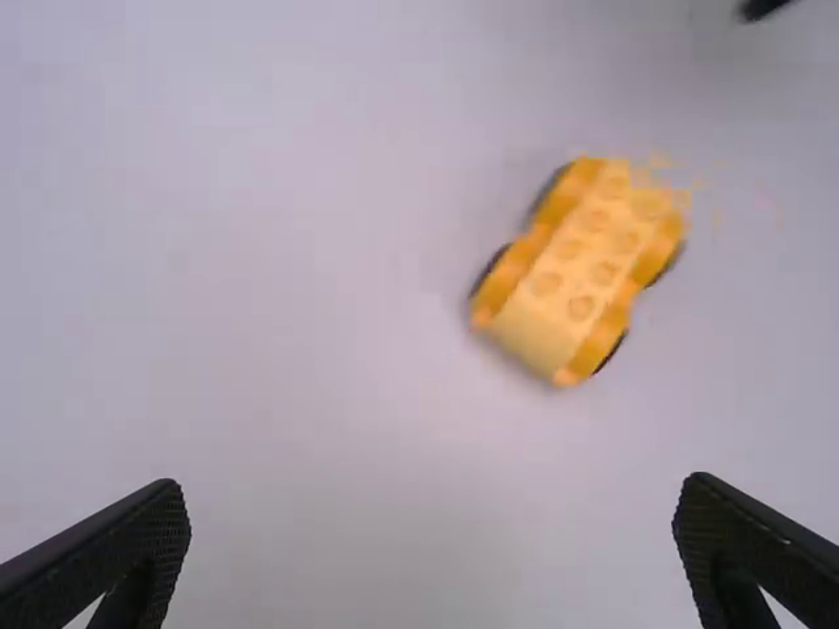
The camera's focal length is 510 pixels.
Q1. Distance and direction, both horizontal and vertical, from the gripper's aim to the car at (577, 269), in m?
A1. Jog 0.054m right and 0.006m up.

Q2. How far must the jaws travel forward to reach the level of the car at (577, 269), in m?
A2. That'd be 0.107m.

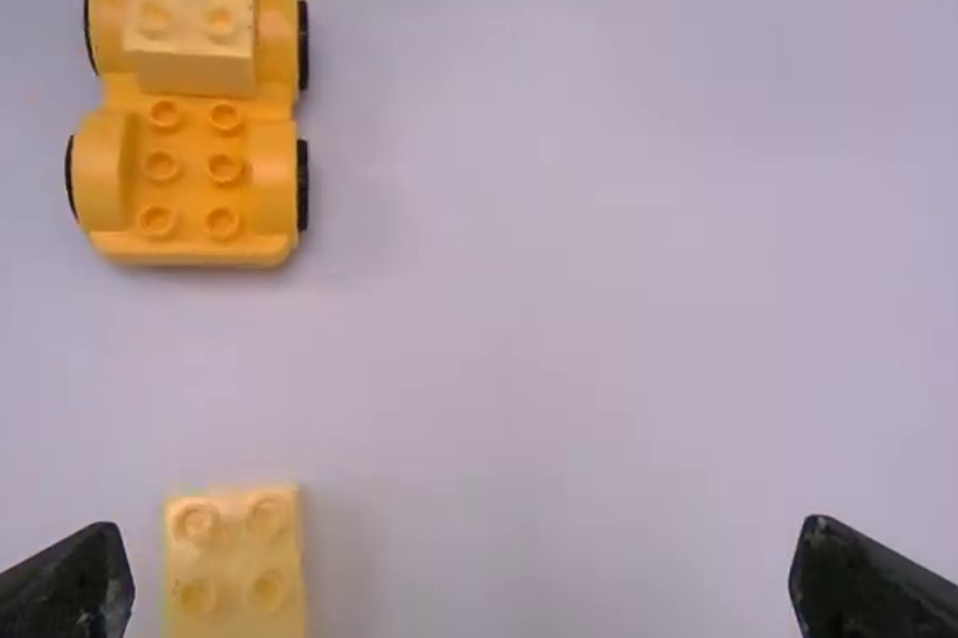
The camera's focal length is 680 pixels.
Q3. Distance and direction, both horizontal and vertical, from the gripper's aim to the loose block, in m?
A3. Jog 0.053m left and 0.056m down.

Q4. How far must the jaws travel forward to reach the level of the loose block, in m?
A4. That'd be 0.042m.

